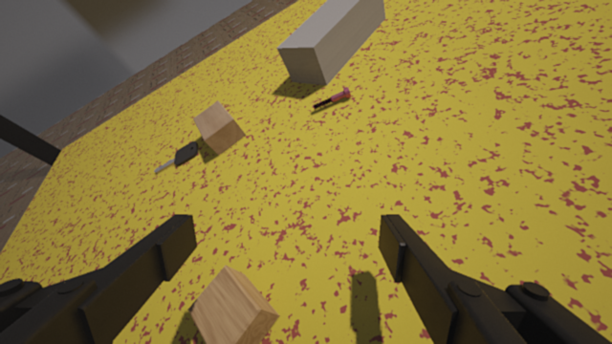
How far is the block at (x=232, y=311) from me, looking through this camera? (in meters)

0.111 meters.

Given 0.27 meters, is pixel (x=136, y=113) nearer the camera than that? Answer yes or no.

No.

